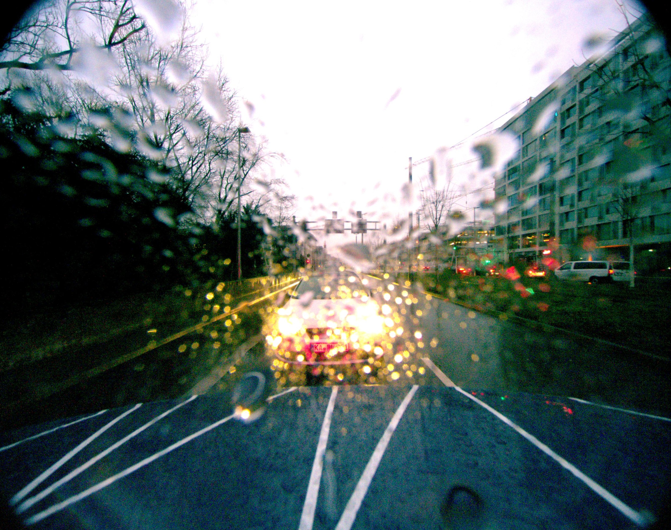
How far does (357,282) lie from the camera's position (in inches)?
203

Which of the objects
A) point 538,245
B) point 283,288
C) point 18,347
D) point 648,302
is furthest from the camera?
point 538,245

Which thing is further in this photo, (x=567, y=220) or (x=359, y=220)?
(x=567, y=220)

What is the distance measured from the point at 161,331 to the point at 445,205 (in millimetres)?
14297

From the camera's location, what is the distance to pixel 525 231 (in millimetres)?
49814

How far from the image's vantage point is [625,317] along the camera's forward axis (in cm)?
630

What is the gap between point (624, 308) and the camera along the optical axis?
7.62 meters

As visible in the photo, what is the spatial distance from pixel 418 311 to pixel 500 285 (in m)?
11.0

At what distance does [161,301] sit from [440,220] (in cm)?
1346

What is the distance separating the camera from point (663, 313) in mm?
6694

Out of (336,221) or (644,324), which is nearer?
(644,324)

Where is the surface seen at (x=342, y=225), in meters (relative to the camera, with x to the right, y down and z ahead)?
(0.69, -5.25, 29.07)

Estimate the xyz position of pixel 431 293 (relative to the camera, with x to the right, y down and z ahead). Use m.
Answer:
(4.70, 1.27, 11.65)

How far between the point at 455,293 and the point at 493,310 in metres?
4.25

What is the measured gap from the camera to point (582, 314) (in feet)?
22.3

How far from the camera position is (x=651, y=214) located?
28.3m

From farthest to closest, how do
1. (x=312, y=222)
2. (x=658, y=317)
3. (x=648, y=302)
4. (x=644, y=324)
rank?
1. (x=312, y=222)
2. (x=648, y=302)
3. (x=658, y=317)
4. (x=644, y=324)

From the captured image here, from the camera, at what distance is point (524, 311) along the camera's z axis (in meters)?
7.01

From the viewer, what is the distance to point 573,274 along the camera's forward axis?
1892 cm

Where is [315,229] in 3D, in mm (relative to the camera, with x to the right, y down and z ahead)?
(-2581, -4665, 28708)

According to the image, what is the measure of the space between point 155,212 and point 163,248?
2.69 m

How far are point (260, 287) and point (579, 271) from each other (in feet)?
78.8
